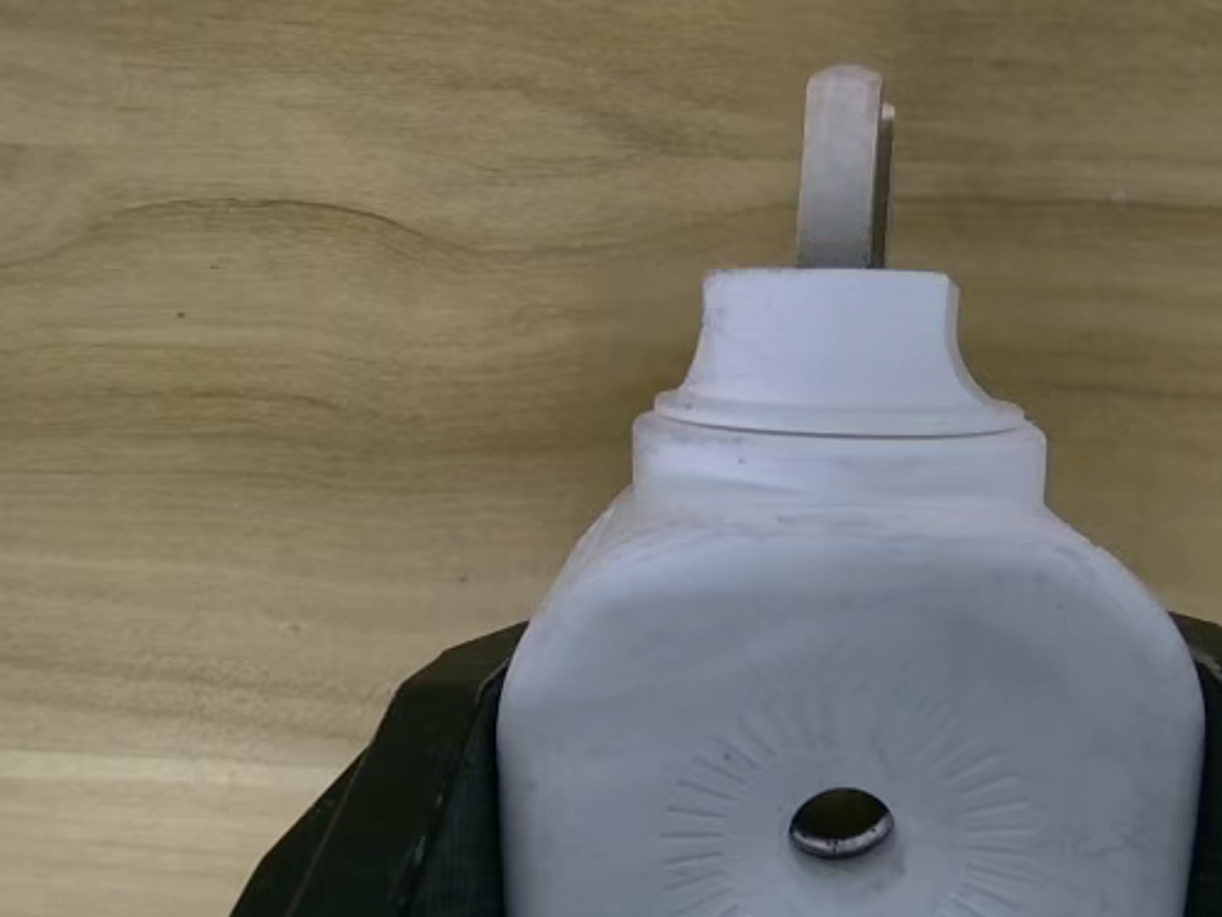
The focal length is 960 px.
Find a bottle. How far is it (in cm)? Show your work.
Pixel: (849, 732)
Edge pixels: (502, 699), (1198, 699)
Apparent size = 1198 - 502 = 696 px
Actual size ~ 5.5 cm
Distance = focal length * actual size / apparent size = 960 * 5.5 / 696 = 7.6 cm
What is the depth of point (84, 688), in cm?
13.3
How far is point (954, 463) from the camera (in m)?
0.075
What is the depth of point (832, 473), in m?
0.074
